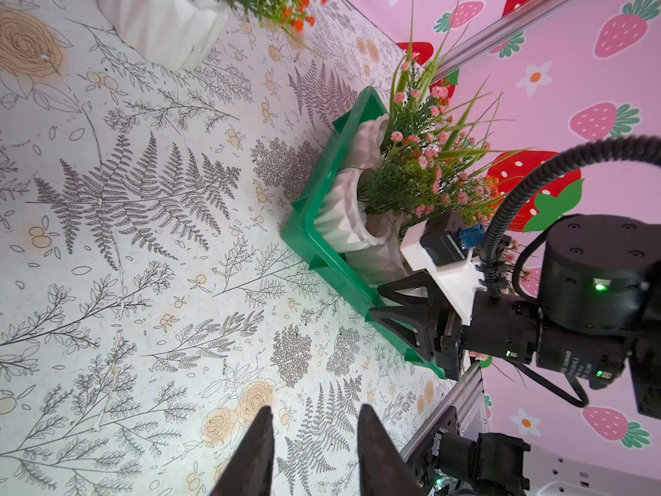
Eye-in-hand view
Q: Which way should you move, and how far in each direction, so you point directly at the white ribbed pot at 170,29?
A: 113 millimeters to the left, 136 millimeters up
Q: my fingertips and the leaf-print table cover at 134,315, less than 70 millimeters apart?
A: no
